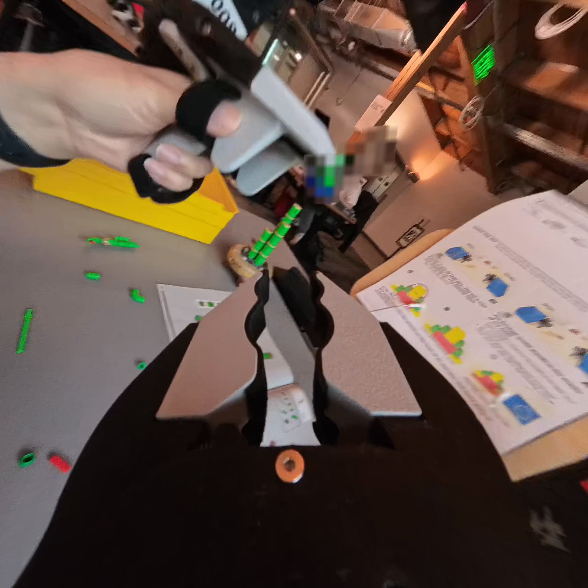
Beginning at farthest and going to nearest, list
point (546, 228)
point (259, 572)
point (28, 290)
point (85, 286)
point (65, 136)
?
point (546, 228), point (85, 286), point (28, 290), point (65, 136), point (259, 572)

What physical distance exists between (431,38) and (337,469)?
4.08m

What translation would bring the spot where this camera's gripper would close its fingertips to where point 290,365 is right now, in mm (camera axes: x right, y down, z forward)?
(-4, 138, 279)

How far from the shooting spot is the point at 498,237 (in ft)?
1.31

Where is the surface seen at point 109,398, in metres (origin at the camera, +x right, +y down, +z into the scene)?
(-0.177, 0.100, 0.237)

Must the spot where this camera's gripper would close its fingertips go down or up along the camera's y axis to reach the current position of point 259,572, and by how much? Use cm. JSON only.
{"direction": "down", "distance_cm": 5.6}

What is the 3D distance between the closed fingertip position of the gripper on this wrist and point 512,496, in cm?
12.5

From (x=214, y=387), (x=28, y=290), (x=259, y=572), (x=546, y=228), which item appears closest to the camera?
(x=259, y=572)

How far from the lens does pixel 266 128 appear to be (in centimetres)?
14.3

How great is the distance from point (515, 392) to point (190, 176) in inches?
17.53

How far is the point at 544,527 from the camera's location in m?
0.22

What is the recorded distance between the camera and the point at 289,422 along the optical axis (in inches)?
13.38

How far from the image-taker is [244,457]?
0.169 ft

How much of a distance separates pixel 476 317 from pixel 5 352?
1.787 ft

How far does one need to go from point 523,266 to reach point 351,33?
19.204 ft

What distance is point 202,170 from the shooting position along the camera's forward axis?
0.19 m

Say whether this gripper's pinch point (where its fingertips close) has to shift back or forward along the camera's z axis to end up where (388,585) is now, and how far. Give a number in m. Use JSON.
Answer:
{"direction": "back", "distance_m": 0.116}

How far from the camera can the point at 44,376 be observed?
21.8 centimetres

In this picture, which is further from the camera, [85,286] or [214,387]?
[85,286]

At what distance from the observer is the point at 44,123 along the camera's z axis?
161 millimetres

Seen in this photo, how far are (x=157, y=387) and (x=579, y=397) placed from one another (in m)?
0.45

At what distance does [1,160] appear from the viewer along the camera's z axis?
17.6 cm

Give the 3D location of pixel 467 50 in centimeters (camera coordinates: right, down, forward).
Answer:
(207.8, -290.9, 294.9)

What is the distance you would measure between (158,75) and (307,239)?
8.631ft

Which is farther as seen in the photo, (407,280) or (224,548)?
(407,280)

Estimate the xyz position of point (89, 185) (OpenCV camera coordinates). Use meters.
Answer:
(-0.300, -0.160, 0.362)
